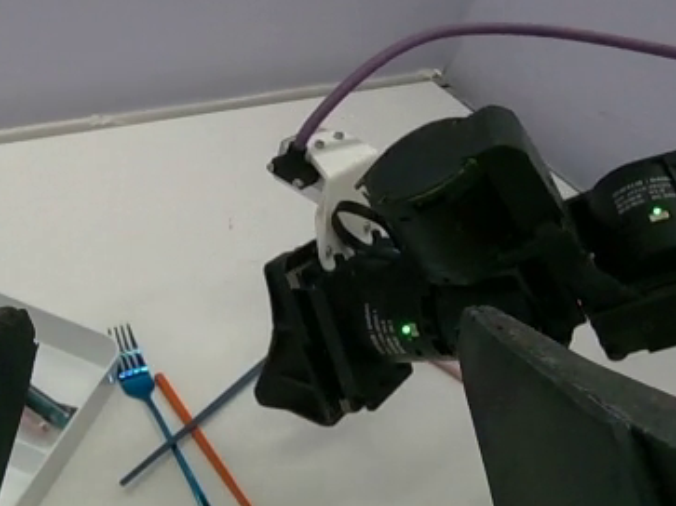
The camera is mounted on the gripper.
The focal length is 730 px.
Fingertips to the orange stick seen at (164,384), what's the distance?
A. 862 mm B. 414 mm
B.
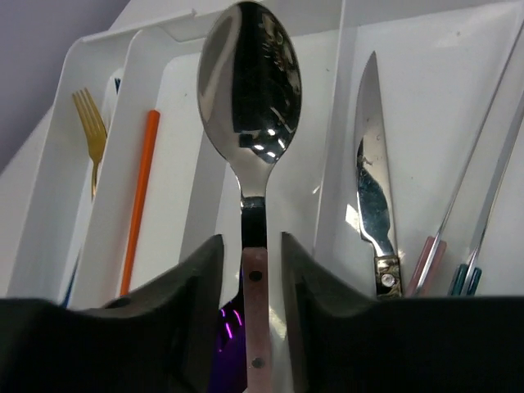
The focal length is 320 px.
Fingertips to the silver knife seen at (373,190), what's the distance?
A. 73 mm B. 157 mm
A.
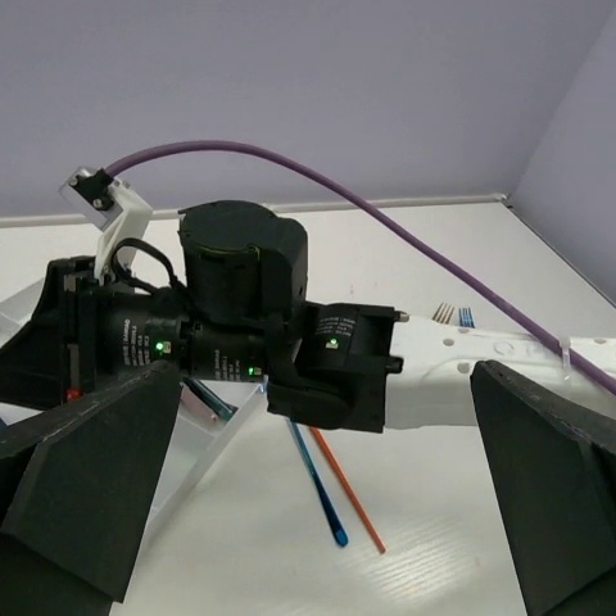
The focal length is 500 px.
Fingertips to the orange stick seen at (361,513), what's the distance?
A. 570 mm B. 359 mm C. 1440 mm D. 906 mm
B.
